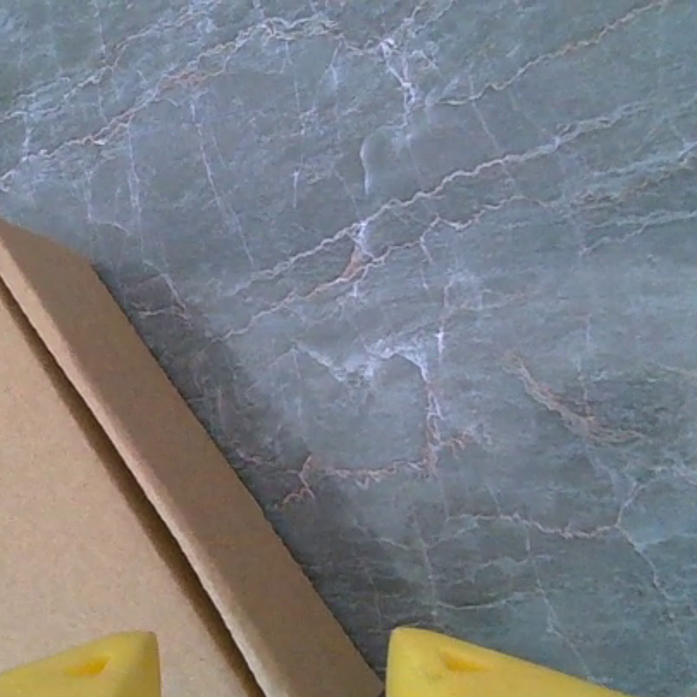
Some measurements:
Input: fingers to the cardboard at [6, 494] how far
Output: Approximately 3.3 inches.
